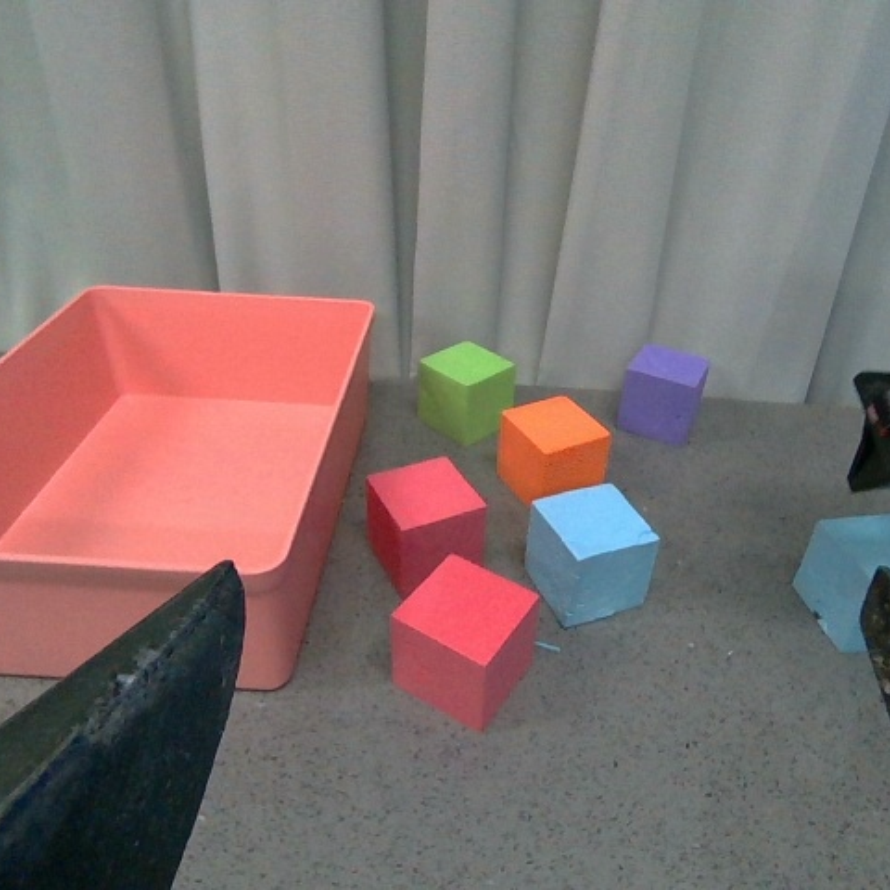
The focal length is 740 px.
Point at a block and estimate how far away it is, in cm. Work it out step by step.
Location: (466, 629)
Opposite edges: (425, 702), (498, 575)
Apparent size = sqrt((498 - 425)**2 + (702 - 575)**2) = 146 px
Actual size ~ 8.1 cm
Distance from the camera = focal length * actual size / apparent size = 740 * 8.1 / 146 = 41.1 cm
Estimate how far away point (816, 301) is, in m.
0.67
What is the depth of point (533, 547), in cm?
48.5
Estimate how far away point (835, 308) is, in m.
0.70
